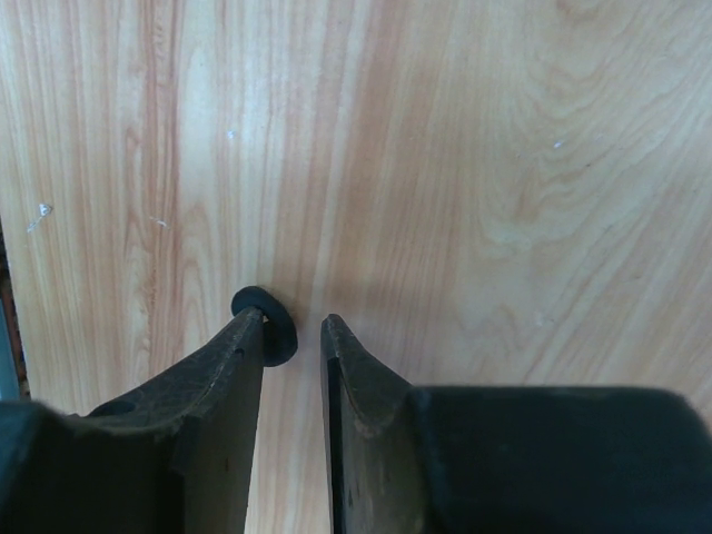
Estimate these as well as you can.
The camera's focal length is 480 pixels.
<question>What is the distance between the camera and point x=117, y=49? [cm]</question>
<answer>12.9 cm</answer>
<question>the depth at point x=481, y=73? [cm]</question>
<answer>12.1 cm</answer>
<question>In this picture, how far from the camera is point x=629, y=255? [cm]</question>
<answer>13.6 cm</answer>
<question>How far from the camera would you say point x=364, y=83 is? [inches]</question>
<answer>4.9 in</answer>
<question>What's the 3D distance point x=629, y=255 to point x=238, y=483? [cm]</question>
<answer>11.6 cm</answer>
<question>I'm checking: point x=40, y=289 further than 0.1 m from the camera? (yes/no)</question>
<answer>yes</answer>
